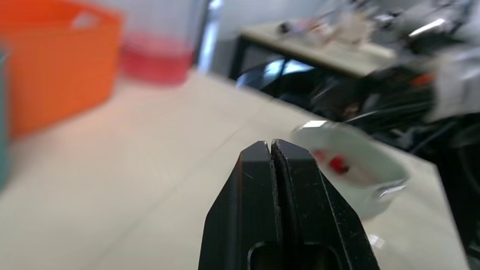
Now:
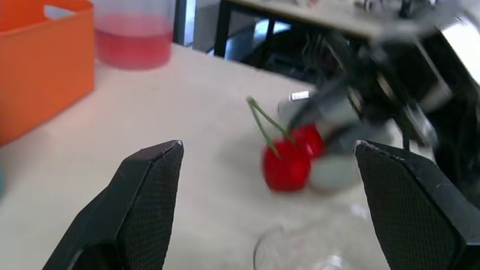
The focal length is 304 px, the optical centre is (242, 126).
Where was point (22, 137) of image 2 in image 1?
[33, 134]
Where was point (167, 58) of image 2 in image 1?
[183, 80]
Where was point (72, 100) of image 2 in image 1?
[88, 105]
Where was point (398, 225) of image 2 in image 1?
on the gripper
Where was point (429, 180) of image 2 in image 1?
on the gripper
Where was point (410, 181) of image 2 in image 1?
on the gripper
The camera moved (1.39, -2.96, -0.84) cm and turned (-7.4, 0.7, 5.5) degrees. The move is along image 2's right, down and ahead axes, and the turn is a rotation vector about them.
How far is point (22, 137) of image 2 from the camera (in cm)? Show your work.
Match in image 1: (33, 134)
Lens distortion: small
With the camera's turn undone = (33, 134) rotated by (7.4, -0.7, -5.5) degrees = (27, 115)
Parallax in y = 115 - 137 = -22 px
Pixels from centre = 115 - 126 = -11 px
Depth = (focal length * move down - pixels from centre * move ahead) / parallax = (304 * (-2.96) - (-11) * (-0.84)) / (-22) = (-899.84 - 9.24) / (-22) = -909.08 / (-22) = 41.3 cm
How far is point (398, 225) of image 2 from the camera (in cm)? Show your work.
Match in image 1: it moves with the camera, so can't triangulate
Depth by eye ≈ 7.5 cm
